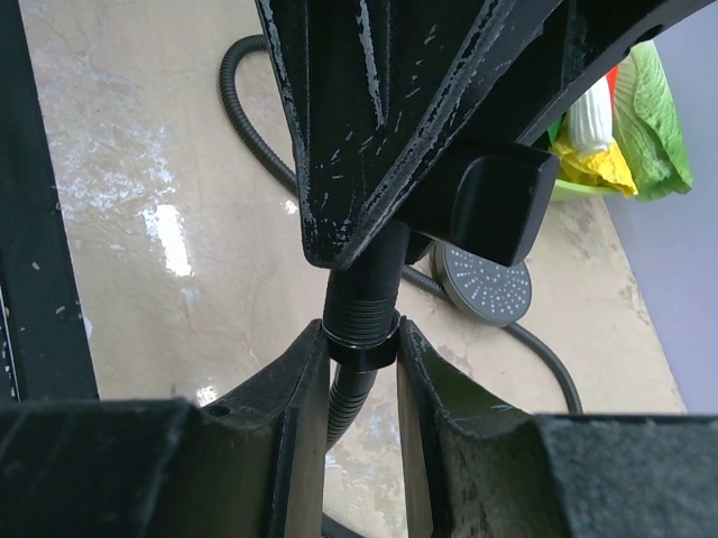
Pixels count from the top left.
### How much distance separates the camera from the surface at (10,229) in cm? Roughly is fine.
29

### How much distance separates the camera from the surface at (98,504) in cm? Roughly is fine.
3

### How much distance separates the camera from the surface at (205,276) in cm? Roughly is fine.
34

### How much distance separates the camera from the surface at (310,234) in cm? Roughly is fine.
11

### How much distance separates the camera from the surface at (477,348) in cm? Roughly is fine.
46

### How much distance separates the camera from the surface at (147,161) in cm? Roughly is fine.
34

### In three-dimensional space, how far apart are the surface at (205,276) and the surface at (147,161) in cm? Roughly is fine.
10

